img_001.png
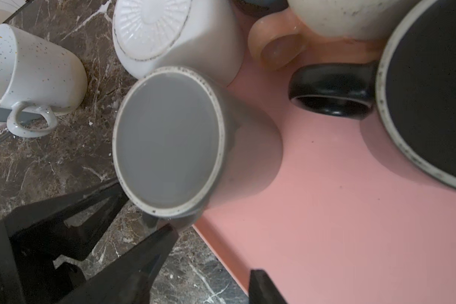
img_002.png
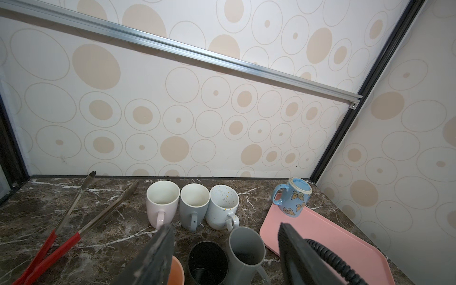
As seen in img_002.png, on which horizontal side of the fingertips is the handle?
Left

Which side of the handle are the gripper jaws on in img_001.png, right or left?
Left

